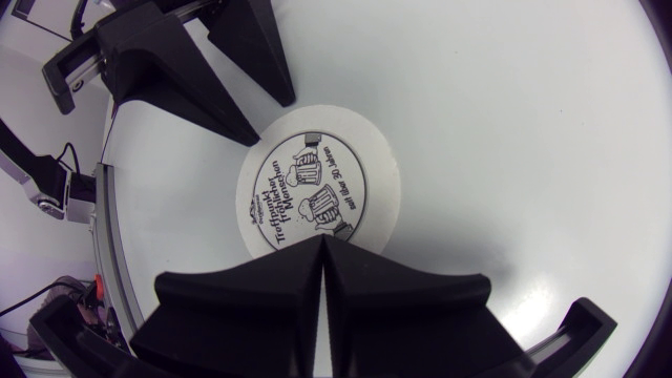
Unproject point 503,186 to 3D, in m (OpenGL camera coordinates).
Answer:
(0.077, -0.004, -0.084)

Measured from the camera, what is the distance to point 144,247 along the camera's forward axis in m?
0.204

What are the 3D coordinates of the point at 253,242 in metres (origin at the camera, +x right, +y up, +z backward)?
(-0.044, -0.039, -0.134)

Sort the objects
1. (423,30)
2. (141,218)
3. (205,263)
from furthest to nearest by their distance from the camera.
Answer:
1. (141,218)
2. (205,263)
3. (423,30)

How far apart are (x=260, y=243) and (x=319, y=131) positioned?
72mm

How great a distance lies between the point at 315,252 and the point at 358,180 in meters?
0.039

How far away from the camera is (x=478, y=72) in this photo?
96 millimetres

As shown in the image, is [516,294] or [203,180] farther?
[203,180]

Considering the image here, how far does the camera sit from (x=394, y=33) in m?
0.120

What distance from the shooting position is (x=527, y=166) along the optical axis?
0.080 meters

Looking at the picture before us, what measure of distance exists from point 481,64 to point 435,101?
0.118 ft

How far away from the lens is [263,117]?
5.88 inches

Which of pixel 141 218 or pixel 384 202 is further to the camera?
pixel 141 218

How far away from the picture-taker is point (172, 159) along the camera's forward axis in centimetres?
19.6

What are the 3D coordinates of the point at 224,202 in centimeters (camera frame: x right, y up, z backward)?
(-7.0, -1.7, -15.2)

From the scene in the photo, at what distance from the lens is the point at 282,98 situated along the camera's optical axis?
0.445ft

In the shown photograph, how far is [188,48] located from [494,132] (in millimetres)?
139

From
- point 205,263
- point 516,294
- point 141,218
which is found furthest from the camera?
point 141,218

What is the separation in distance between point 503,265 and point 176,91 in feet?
0.517

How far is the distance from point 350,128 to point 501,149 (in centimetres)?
7.6

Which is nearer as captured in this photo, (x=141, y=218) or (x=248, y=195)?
(x=248, y=195)

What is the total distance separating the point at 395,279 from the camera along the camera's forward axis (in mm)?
61

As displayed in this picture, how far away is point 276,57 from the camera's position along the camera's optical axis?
0.122 metres
